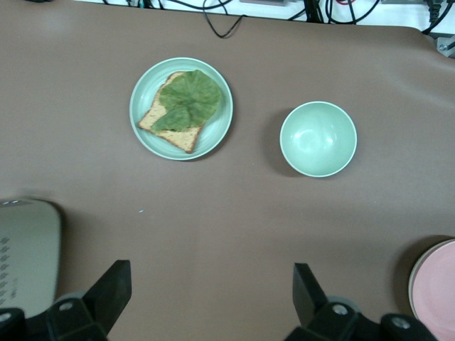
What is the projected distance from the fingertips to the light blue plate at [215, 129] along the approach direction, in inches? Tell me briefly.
About 15.1 inches along the axis.
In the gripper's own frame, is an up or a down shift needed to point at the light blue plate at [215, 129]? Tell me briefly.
The gripper should go up.
